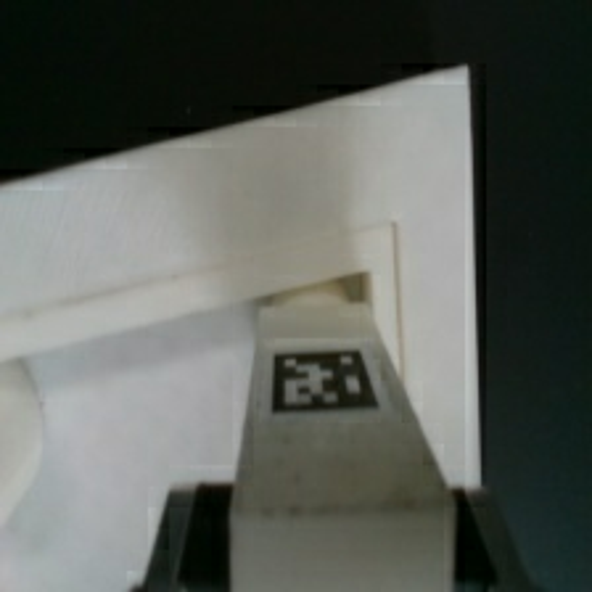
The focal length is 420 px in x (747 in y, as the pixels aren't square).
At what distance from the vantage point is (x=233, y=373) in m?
0.148

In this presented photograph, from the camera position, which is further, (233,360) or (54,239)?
(233,360)

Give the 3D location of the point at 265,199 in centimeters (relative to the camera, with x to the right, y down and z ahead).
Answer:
(-0.9, -1.4, 11.3)

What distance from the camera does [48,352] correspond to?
147mm

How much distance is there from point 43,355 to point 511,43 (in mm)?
168

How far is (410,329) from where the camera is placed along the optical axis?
0.386 ft

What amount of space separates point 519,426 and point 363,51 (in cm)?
9.4

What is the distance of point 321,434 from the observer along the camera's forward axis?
70mm

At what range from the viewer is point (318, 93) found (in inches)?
5.35

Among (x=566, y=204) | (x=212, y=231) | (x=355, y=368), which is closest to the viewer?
(x=355, y=368)

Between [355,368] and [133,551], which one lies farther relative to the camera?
[133,551]

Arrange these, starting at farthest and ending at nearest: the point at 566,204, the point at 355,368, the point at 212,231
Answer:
the point at 566,204, the point at 212,231, the point at 355,368

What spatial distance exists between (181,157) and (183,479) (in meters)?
0.073

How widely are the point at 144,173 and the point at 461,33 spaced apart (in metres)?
0.099

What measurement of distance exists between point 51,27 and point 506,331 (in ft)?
0.531

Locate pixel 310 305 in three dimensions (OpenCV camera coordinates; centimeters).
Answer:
(0.3, 0.2, 12.1)

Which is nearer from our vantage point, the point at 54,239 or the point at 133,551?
the point at 54,239

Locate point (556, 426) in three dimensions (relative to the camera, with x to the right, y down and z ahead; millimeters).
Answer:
(93, 28, 152)

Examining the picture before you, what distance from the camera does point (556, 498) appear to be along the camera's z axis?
0.156 metres

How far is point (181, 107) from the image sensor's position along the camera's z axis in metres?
0.137

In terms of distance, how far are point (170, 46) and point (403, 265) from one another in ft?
0.272

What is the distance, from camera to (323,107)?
0.110 m

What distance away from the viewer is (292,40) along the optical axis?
0.134 metres
